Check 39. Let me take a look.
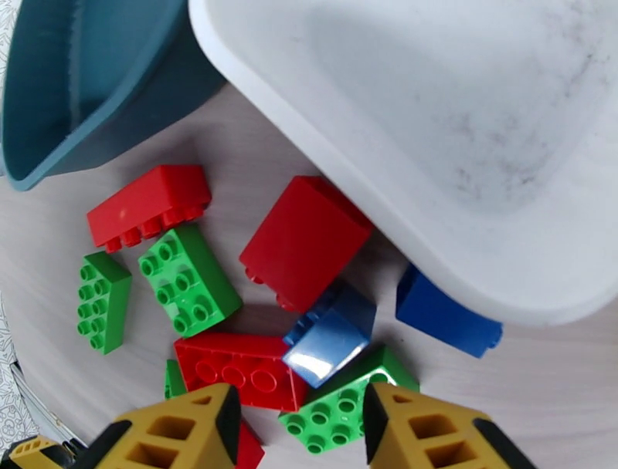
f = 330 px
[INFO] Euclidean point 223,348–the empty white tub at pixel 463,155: 0.133 m
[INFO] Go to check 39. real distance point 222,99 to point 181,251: 0.074 m
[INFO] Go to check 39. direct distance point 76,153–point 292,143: 0.098 m
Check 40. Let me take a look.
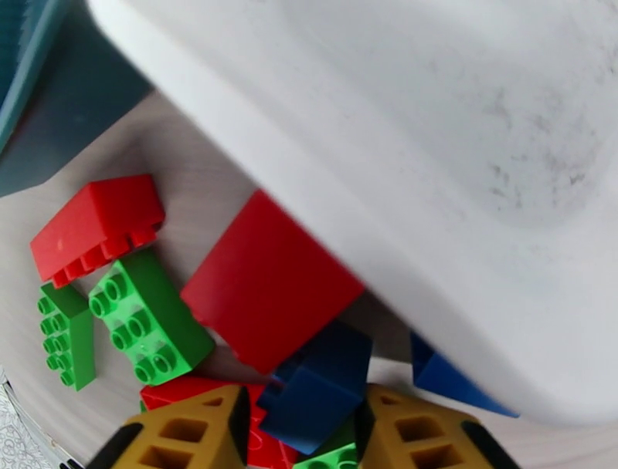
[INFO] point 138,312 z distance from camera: 0.102 m
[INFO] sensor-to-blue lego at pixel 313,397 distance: 0.078 m
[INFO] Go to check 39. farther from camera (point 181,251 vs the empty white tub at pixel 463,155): point 181,251
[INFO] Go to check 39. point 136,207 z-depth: 0.128 m
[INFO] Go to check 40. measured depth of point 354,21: 0.079 m
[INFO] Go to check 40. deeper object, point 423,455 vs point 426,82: point 426,82
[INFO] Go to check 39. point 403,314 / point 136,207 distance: 0.116 m
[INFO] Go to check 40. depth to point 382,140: 0.087 m
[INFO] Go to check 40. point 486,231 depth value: 0.084 m
